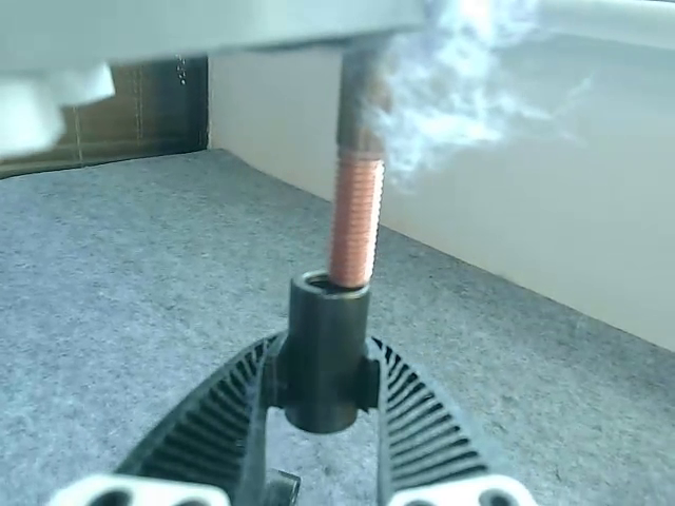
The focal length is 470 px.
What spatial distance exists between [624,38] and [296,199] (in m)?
0.41

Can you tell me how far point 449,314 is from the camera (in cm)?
44.1

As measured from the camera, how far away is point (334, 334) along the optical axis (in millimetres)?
106

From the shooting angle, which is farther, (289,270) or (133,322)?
(289,270)

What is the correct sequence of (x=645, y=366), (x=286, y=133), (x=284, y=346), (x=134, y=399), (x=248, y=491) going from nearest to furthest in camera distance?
(x=248, y=491) → (x=284, y=346) → (x=134, y=399) → (x=645, y=366) → (x=286, y=133)

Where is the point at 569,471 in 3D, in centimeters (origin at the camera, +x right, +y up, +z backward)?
(13.8, -13.7, -29.9)

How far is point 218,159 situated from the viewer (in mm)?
748

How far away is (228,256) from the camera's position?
19.06 inches

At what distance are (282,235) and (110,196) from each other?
0.726 ft

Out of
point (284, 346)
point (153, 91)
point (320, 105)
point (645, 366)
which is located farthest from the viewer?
point (153, 91)

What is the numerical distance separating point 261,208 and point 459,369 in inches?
13.30

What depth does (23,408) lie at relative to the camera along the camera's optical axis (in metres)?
0.29

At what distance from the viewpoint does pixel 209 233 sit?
52.5 cm

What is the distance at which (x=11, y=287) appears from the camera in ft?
1.30

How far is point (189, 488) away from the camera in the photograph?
7.1cm

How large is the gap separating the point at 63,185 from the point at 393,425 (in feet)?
2.06

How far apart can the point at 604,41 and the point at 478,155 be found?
0.15 meters

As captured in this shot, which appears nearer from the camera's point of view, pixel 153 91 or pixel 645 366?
pixel 645 366

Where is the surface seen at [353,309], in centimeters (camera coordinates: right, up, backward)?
(0.1, -1.3, -10.6)

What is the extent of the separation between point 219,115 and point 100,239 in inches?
13.46

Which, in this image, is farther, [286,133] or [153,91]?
[153,91]

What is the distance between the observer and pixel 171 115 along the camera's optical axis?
75.5cm

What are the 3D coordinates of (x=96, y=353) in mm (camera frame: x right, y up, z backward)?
(-180, -71, -339)
